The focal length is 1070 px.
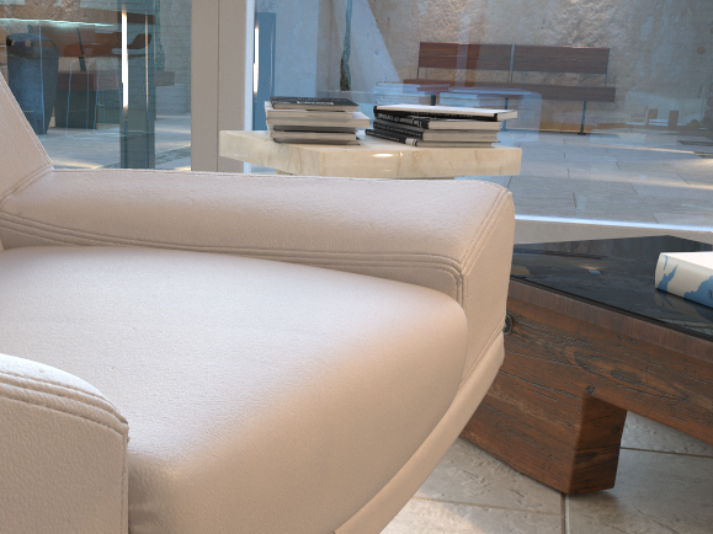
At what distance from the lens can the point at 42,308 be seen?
105 centimetres

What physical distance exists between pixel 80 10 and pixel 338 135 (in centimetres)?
157

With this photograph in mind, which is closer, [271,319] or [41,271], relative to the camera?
[271,319]

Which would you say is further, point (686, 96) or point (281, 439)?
point (686, 96)

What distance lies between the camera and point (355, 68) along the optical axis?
338 cm

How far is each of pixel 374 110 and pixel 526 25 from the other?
0.98 meters

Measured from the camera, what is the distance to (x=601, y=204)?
3.32 metres

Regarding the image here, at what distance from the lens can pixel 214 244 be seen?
1.40m

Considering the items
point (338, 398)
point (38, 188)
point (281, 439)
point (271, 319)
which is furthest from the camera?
point (38, 188)

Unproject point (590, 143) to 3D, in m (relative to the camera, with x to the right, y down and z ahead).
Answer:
(0.68, -0.35, 3.30)

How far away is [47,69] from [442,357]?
8.89ft

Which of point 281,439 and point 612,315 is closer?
point 281,439

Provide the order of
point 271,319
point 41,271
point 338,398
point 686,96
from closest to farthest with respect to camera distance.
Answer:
point 338,398, point 271,319, point 41,271, point 686,96

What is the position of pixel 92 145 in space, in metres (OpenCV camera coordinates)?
(-0.86, -0.39, 3.56)

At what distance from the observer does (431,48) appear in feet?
10.9

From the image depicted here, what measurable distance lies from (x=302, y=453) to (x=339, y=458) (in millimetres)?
76

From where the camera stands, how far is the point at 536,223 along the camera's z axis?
330cm

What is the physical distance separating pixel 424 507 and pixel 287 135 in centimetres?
90

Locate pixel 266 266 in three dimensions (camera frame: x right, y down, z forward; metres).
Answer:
(-0.11, 0.00, 1.31)

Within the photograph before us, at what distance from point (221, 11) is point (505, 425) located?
1918 millimetres

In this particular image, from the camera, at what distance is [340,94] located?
340 centimetres

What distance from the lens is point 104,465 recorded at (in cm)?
68

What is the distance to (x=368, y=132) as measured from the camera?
8.50 ft
